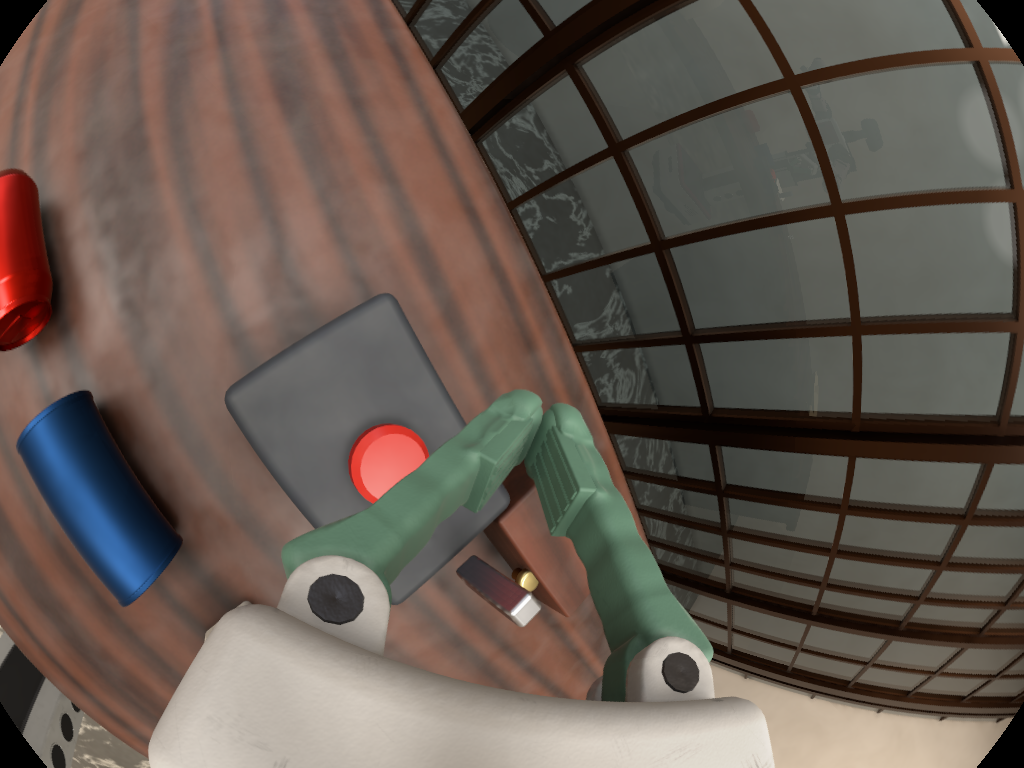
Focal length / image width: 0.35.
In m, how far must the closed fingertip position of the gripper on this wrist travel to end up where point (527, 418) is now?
0.020

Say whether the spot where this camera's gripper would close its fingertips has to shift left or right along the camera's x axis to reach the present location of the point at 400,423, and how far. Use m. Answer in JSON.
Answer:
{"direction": "left", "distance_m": 0.068}

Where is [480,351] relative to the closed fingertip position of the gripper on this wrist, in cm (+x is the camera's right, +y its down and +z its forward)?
(-3.3, -4.1, 14.4)

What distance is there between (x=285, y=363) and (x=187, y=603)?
0.609ft

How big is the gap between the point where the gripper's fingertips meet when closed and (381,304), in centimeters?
10.9

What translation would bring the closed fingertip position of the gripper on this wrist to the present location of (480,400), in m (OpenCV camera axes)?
(-0.033, -0.004, 0.144)

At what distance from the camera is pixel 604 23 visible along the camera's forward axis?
48.4 cm

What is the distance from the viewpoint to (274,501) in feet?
0.609

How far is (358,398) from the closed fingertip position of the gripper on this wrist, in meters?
0.097

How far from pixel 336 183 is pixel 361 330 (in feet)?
0.404

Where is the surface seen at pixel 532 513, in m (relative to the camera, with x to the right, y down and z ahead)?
(0.014, 0.092, 0.246)

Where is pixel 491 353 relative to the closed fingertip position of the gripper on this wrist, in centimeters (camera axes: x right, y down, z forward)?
(-2.4, -4.0, 15.0)

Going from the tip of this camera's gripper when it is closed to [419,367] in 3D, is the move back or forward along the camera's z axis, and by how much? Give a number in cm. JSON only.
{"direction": "forward", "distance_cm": 6.1}

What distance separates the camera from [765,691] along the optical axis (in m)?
1.444

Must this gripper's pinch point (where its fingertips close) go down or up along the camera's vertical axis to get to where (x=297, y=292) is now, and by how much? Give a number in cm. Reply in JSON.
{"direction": "up", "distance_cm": 7.4}

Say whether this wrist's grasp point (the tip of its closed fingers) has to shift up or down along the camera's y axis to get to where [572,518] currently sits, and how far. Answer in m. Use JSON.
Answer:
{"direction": "down", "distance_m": 0.023}

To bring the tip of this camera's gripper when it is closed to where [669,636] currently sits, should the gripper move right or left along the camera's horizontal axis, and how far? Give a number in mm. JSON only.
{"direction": "right", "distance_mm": 24}

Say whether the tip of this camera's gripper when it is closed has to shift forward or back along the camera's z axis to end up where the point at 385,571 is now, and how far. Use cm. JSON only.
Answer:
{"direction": "back", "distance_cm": 7.3}

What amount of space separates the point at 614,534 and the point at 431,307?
0.689 feet

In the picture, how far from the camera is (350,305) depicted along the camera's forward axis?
21.8 centimetres
